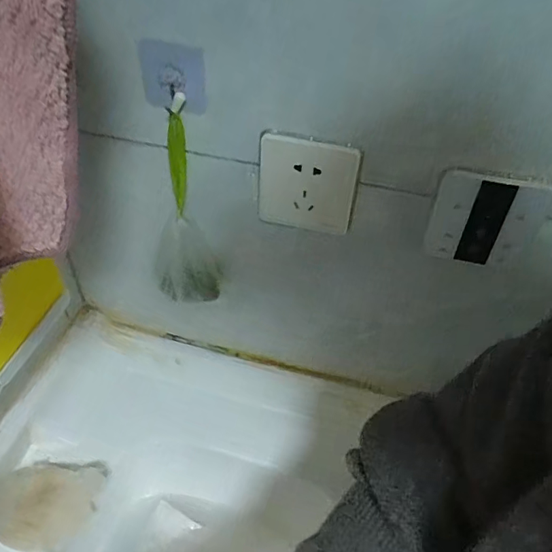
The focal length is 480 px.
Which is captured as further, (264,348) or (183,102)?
(264,348)

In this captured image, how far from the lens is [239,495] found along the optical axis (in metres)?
0.607

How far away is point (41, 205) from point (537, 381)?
293 millimetres

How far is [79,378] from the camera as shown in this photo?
2.054 feet

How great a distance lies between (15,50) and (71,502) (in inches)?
18.32

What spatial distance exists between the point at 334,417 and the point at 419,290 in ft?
0.715

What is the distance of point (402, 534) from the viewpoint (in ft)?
1.018

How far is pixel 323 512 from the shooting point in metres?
0.558

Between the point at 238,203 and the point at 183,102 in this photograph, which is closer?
the point at 183,102

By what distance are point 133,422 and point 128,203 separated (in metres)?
0.274

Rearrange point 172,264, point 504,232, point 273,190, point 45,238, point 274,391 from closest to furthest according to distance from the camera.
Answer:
point 45,238 < point 504,232 < point 273,190 < point 172,264 < point 274,391

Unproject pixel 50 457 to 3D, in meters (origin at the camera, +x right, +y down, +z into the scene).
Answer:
(-0.263, 0.212, 0.565)

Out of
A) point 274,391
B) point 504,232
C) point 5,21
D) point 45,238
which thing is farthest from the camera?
point 274,391

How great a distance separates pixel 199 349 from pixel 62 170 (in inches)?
16.80

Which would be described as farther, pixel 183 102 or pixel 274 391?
pixel 274 391

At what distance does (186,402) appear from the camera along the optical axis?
25.02 inches

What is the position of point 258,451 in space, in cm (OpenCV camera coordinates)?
(-2.1, 21.5, 59.5)

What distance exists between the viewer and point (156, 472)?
0.607 m

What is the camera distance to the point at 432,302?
512 mm

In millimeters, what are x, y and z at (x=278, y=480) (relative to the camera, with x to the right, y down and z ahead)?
(3, 244, 577)

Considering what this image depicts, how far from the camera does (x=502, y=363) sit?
266mm

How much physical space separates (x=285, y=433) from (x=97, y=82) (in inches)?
17.61

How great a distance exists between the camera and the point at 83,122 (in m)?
0.467
